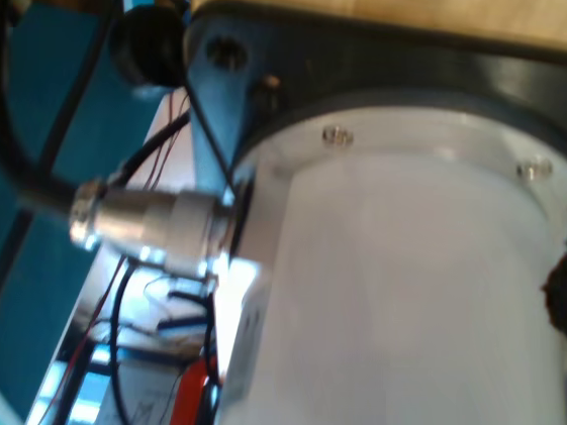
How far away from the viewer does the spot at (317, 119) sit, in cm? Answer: I'd estimate 17.2 centimetres.
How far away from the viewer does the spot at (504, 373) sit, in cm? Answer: I'd estimate 13.7 centimetres.
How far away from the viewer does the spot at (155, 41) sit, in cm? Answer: I'd estimate 18.3 centimetres.
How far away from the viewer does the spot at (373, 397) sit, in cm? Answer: I'd estimate 12.9 centimetres.
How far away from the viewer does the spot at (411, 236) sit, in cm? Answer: I'd estimate 15.1 centimetres.
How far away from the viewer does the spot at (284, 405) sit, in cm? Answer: I'd estimate 13.6 centimetres.
